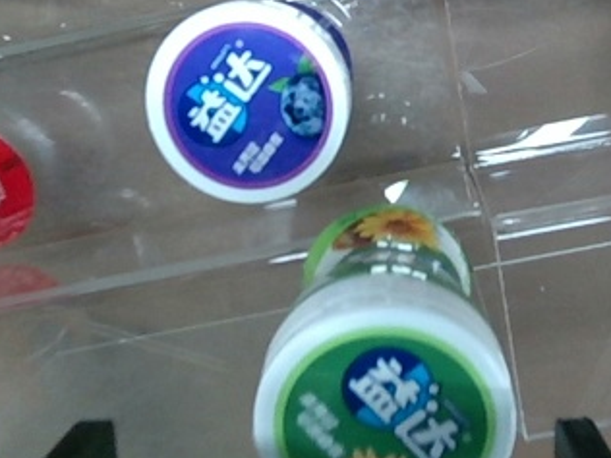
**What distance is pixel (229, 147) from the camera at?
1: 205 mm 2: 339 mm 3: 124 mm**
1

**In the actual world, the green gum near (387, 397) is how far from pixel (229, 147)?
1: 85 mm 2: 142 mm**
1

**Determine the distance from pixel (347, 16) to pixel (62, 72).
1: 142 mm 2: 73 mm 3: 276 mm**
1

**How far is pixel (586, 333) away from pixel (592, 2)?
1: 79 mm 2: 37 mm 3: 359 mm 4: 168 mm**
4

